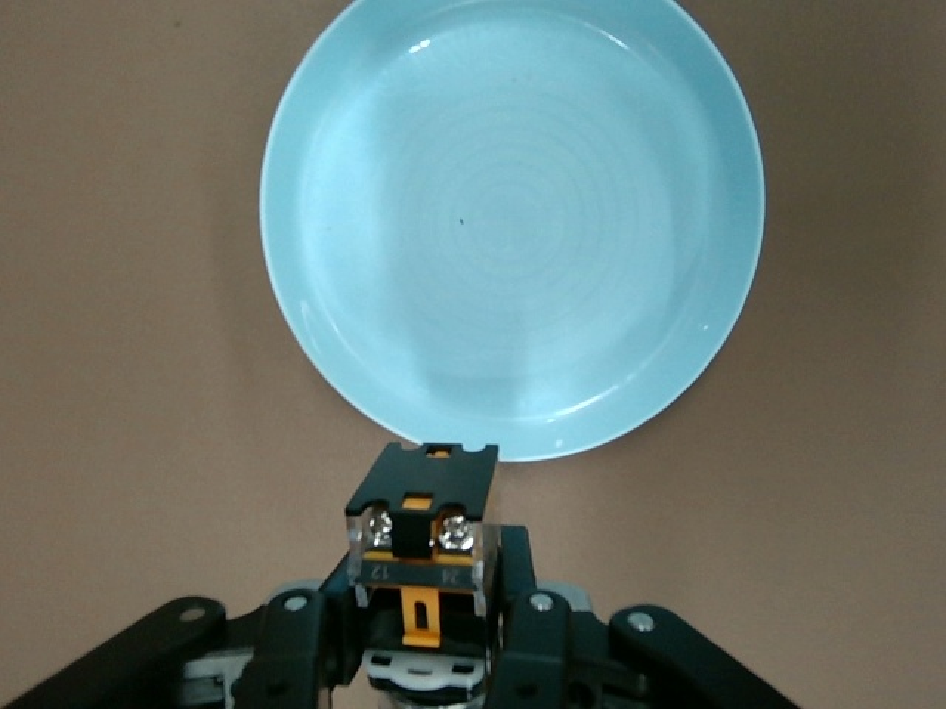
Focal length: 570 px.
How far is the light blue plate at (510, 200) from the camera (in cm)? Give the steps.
Real span: about 18.3 cm
Opposite edges: (263, 230), (761, 230)
Span in the image = 761 - 263 = 498 px
Depth = focal length * real span / span in the image = 570 * 18.3 / 498 = 20.9 cm
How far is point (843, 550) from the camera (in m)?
0.25
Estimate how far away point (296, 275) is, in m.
0.22
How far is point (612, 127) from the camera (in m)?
0.22
